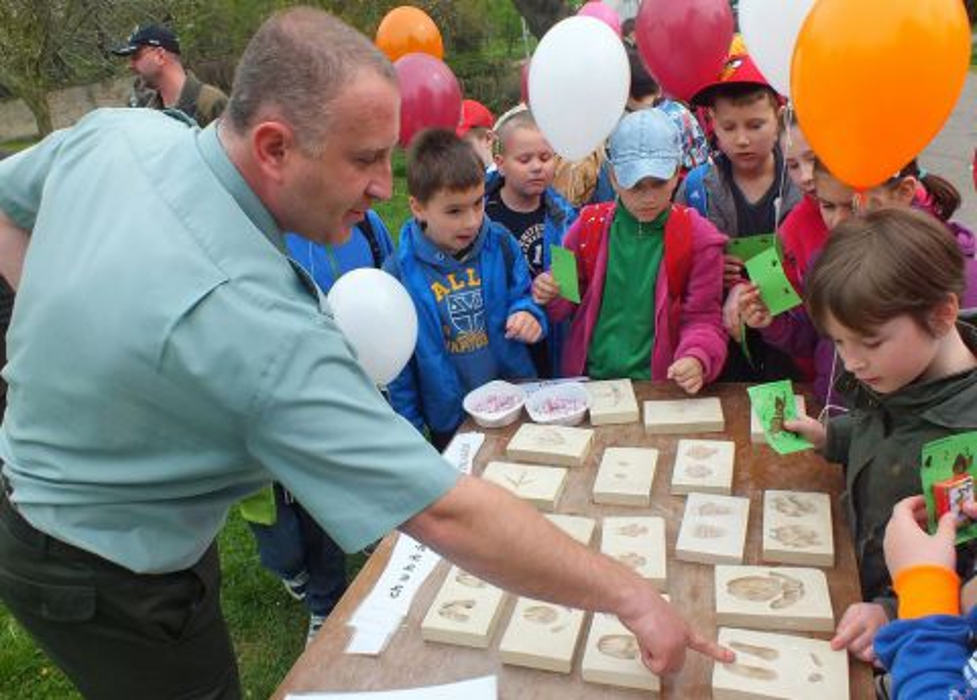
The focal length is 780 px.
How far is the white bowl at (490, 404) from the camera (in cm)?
235.0
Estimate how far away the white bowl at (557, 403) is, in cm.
229.7
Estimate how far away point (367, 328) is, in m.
2.22
